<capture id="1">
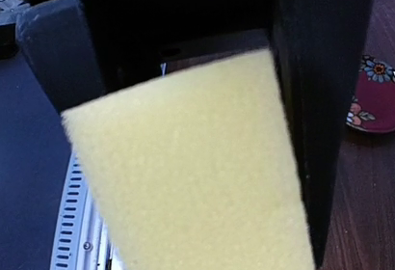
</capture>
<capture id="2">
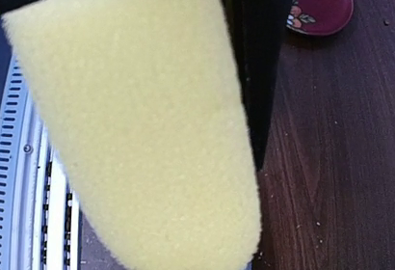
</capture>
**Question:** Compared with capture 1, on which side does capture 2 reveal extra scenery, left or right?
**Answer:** right

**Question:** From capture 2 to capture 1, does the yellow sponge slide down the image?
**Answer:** yes

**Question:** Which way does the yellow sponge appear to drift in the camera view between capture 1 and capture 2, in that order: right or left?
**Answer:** left

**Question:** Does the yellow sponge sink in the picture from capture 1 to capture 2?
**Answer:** no

